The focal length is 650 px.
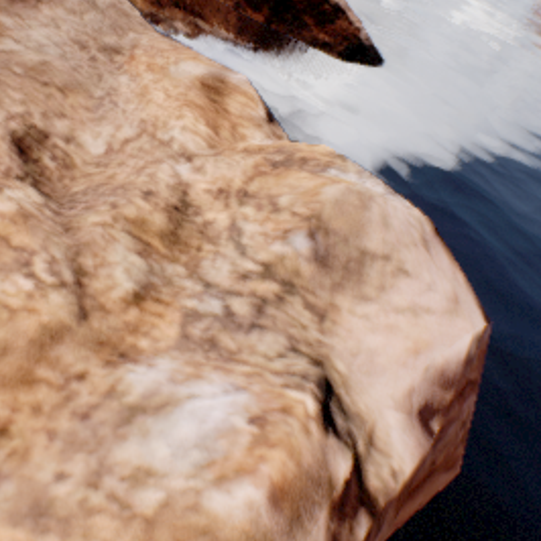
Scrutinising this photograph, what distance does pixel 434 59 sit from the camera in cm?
5193

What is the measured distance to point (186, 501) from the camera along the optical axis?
528 centimetres

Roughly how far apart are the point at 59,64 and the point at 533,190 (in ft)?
117

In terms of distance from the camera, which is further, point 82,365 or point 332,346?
point 332,346

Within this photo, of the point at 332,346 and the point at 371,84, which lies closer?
the point at 332,346

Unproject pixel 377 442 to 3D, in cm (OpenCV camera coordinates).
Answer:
(96, 156, 714)

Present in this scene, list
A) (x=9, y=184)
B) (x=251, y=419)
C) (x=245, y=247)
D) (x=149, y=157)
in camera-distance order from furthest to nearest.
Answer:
1. (x=149, y=157)
2. (x=245, y=247)
3. (x=9, y=184)
4. (x=251, y=419)

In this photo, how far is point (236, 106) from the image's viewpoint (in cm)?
1060

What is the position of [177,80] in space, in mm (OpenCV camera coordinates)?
(-1518, -3151, 10369)

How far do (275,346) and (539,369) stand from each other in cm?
2077

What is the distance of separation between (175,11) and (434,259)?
27.3 m

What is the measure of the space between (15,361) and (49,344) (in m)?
0.34

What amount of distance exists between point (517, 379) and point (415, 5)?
171 ft

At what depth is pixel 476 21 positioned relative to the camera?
77.0 meters

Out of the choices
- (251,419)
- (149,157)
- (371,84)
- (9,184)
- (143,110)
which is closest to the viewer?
(251,419)

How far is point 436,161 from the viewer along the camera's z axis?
35304 millimetres

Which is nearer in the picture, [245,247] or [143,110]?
[245,247]

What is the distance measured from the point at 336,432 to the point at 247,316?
1425 mm

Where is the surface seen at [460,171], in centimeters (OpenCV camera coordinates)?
(982, -548, 3606)

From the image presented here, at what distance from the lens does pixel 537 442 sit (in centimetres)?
2246

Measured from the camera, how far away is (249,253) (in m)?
8.04

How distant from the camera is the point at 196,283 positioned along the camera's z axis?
24.5 feet

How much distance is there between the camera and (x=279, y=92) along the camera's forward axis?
102 ft
